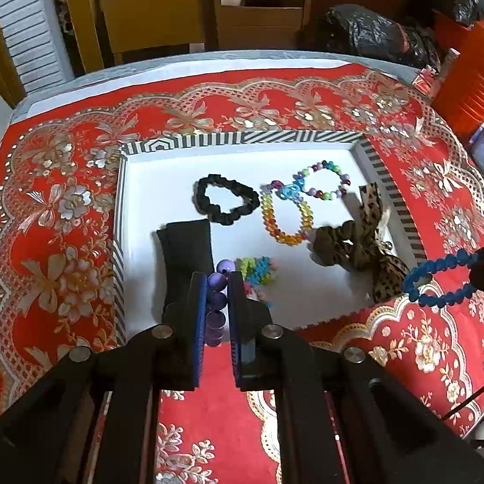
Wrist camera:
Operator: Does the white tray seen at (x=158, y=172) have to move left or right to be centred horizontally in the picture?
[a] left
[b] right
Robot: [b] right
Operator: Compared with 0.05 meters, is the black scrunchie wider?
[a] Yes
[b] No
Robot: [a] Yes
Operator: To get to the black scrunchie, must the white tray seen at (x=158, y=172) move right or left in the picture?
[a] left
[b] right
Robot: [b] right
